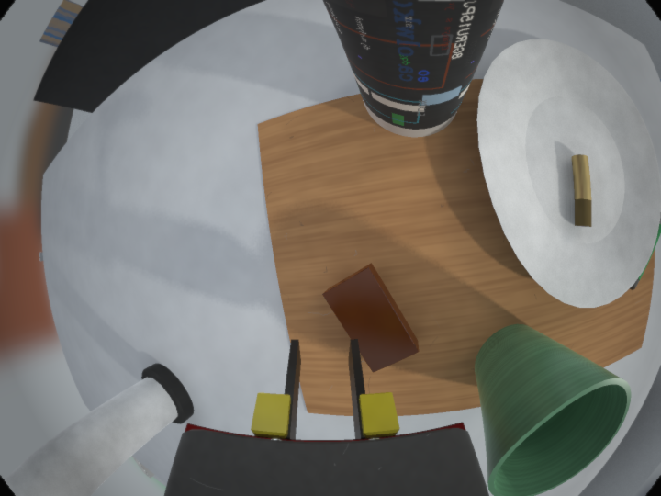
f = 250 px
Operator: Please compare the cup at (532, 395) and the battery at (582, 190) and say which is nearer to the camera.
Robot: the cup
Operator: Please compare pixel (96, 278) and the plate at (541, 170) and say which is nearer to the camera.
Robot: the plate at (541, 170)
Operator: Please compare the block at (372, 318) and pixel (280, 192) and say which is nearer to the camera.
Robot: the block at (372, 318)
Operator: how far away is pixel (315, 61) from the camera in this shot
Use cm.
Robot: 16.3 centimeters
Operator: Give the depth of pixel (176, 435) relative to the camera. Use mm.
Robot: 280 millimeters
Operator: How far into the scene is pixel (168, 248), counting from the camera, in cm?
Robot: 22.3 centimeters
